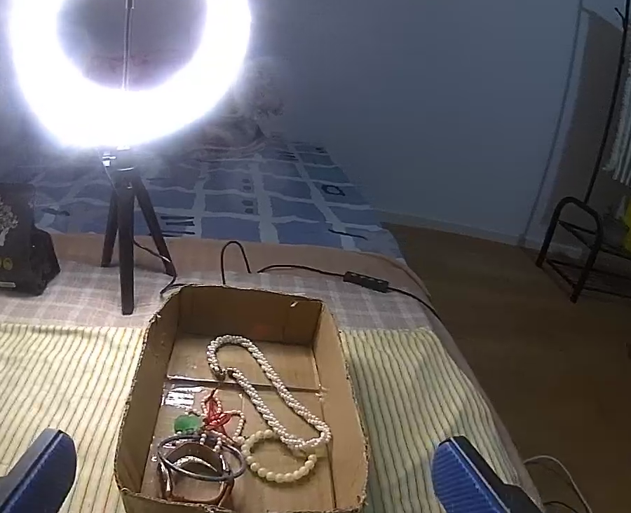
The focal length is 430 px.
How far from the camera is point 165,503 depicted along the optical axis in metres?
0.22

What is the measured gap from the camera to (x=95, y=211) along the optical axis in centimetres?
77.9

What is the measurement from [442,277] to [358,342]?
1181 millimetres

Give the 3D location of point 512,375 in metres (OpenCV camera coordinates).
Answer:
(0.578, 0.323, 1.120)

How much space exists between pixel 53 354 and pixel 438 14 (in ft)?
6.16

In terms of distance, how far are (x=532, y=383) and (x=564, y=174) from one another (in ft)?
4.57

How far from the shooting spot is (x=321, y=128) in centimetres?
178.6

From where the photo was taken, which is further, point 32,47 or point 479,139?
point 479,139

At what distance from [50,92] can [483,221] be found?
6.705 ft

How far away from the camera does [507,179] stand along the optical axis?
6.541 ft

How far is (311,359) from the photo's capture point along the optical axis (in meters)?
0.46

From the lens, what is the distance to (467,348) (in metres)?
1.21

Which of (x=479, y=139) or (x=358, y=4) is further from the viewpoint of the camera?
(x=479, y=139)

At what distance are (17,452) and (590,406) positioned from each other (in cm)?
135.2

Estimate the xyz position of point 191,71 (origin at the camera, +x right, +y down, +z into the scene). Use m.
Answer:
(-0.130, -0.210, 0.437)

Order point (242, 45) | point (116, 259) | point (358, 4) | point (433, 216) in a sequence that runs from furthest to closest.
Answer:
point (433, 216), point (358, 4), point (116, 259), point (242, 45)

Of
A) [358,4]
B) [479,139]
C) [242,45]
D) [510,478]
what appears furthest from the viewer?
[479,139]

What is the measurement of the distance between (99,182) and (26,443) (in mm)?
799

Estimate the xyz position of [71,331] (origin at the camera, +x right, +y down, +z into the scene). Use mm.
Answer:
(-272, 80, 423)

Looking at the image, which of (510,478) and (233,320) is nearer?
(510,478)

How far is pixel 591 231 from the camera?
178.3cm

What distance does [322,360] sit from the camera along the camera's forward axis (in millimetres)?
438

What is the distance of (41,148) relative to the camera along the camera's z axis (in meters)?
1.10
